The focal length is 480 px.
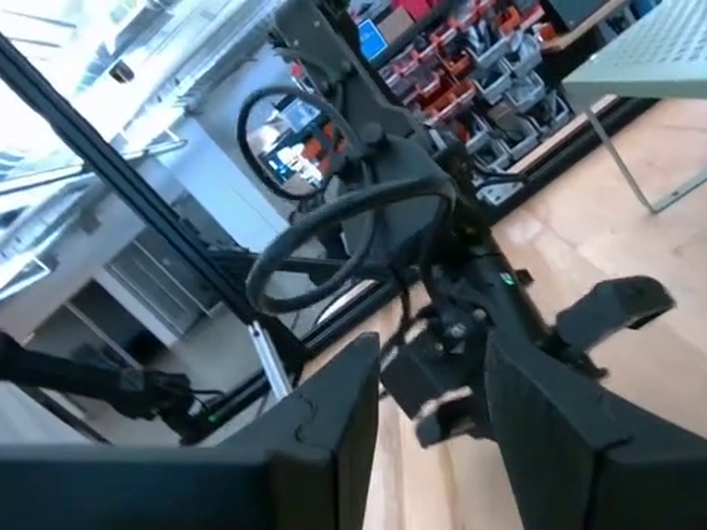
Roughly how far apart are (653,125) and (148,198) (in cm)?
68.7

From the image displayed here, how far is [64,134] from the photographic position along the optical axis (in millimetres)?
674

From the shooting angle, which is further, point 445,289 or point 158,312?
point 158,312

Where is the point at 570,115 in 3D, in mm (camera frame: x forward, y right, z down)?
(2046, 962, -660)

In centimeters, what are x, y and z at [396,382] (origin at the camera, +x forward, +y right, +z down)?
(26.9, 2.5, 6.7)

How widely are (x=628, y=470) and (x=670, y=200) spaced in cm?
45.8

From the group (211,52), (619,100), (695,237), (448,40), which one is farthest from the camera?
(211,52)

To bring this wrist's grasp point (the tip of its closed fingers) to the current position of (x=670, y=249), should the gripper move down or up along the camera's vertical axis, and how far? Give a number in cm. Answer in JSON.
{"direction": "up", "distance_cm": 3.2}

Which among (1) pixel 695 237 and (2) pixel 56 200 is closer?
(1) pixel 695 237

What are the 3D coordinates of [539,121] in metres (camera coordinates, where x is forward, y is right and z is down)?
(2.061, 0.827, -0.636)

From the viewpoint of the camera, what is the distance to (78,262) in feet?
15.087

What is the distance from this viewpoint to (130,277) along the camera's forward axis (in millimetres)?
4697

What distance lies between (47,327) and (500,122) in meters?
4.287

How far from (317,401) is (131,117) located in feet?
14.936

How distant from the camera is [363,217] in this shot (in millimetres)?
262

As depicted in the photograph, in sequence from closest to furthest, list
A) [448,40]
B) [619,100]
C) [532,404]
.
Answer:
[532,404] < [619,100] < [448,40]

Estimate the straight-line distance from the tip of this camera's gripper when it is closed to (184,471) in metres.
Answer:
0.078

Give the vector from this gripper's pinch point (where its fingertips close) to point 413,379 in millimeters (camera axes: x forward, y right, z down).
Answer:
(155, 17, 44)

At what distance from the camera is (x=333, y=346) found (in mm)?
746

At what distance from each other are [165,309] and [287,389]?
4448 millimetres

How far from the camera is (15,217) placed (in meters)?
4.205

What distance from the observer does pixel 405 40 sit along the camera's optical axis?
2011 mm

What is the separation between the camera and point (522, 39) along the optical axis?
6.469ft

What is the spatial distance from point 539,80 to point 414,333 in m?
2.073

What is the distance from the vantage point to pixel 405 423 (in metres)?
0.446

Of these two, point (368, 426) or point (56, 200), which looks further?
point (56, 200)

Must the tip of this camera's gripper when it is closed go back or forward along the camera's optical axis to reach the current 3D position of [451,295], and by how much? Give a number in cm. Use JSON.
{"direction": "forward", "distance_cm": 15.5}
